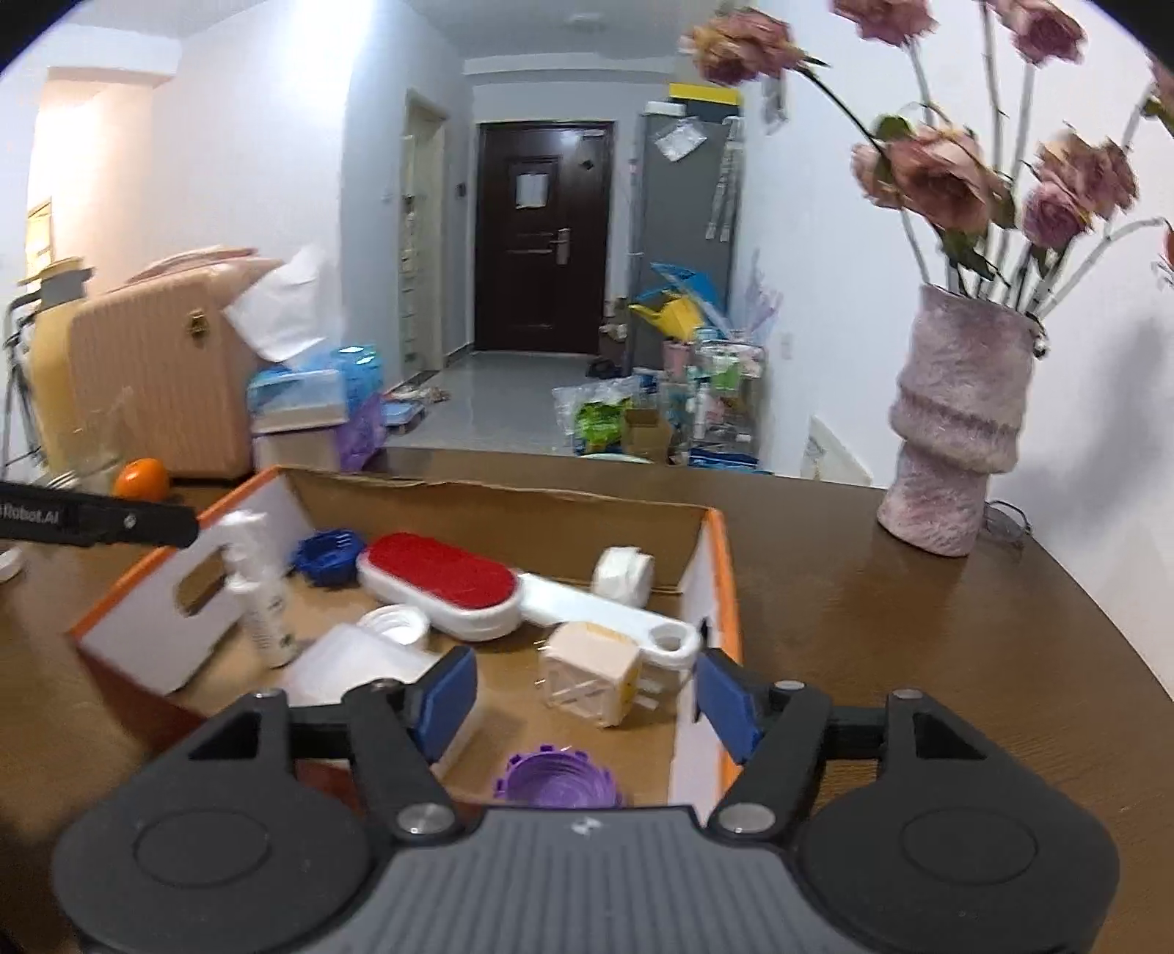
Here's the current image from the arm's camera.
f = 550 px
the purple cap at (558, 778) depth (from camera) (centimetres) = 19.3
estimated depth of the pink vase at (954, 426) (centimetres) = 37.8
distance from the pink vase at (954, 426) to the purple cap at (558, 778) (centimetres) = 41.0
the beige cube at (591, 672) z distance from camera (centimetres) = 25.1
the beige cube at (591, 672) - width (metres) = 0.050
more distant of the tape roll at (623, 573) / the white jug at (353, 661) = tape roll
